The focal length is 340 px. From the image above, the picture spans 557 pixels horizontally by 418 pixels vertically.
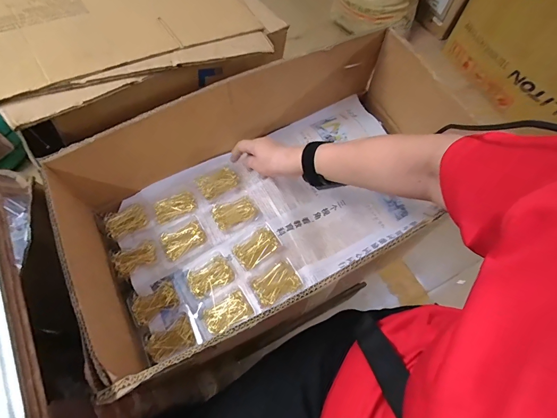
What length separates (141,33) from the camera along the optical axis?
1.832 ft

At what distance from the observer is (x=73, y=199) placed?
0.523m

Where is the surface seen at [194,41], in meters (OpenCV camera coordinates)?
(-0.143, -0.286, 0.574)

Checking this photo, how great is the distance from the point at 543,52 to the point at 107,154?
4.780ft

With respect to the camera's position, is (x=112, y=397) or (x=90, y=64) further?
(x=90, y=64)

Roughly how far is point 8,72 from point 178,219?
1.063ft

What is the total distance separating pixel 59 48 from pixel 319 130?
1.508 feet

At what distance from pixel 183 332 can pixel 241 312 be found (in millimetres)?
90

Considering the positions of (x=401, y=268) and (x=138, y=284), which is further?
(x=401, y=268)

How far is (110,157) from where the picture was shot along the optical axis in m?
0.522

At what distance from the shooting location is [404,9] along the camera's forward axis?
4.845ft

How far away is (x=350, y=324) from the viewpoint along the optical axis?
45.3cm

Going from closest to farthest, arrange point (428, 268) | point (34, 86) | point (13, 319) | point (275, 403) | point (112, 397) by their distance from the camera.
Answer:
point (13, 319) < point (112, 397) < point (275, 403) < point (34, 86) < point (428, 268)

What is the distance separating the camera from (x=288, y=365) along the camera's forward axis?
0.465m

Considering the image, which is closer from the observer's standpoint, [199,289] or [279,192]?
[199,289]

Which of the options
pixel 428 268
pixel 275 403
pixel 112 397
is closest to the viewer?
pixel 112 397

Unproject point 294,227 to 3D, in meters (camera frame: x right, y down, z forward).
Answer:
(0.027, 0.032, 0.587)

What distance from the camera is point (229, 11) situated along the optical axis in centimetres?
64.5

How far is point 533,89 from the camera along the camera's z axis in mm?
1266

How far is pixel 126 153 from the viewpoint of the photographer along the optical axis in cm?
53.8

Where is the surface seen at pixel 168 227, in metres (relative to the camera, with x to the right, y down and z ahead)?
(-0.193, 0.032, 0.590)

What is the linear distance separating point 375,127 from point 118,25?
1.631 feet

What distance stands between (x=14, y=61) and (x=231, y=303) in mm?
489
